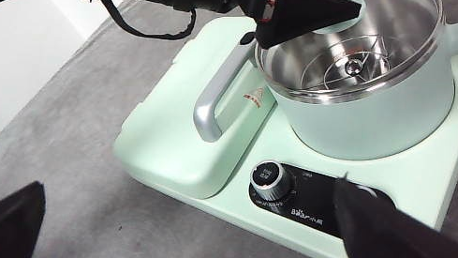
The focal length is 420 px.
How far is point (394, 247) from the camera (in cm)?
9.1
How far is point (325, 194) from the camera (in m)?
0.374
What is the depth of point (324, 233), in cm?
35.3
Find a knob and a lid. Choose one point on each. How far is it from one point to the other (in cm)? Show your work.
Knob: pixel (270, 178), depth ≈ 39.4 cm
Lid: pixel (332, 65), depth ≈ 39.7 cm
Gap across the image ≈ 12.1 cm
Depth gap = 39.7 - 39.4 = 0.3 cm
Distance = √(gap across the image² + depth gap²) = √(12.1² + 0.3²) = 12.1 cm
